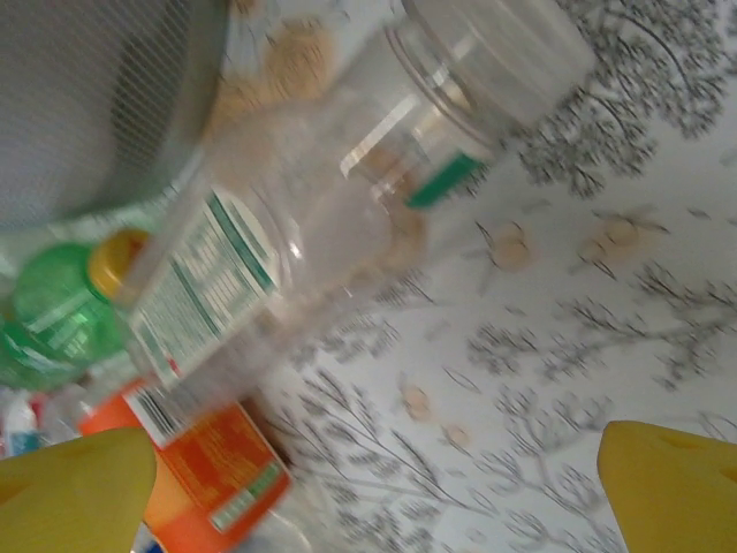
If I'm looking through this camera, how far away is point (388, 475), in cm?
around 18.5 cm
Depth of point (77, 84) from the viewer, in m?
around 0.135 m
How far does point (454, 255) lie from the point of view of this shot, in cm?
around 14.5 cm
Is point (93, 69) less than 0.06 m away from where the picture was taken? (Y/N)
N
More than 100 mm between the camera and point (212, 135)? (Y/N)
Y
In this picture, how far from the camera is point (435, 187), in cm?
around 10.5 cm
